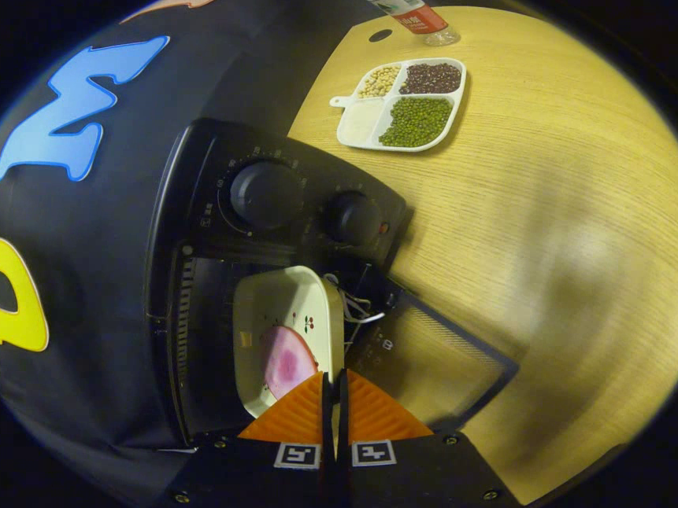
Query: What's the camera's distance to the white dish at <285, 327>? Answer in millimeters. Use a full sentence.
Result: Measured from the camera, the white dish at <285, 327> is 160 mm away.
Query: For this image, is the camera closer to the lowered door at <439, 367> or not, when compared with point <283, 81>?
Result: yes
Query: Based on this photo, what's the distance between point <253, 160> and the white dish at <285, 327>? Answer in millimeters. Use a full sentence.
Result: The distance of point <253, 160> from the white dish at <285, 327> is about 119 mm.
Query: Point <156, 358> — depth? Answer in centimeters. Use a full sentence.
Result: Point <156, 358> is at a depth of 11.8 cm.
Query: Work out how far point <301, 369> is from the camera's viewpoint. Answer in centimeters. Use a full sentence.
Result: Point <301, 369> lies at roughly 14.4 cm from the camera.
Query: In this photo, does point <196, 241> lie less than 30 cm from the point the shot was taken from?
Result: yes
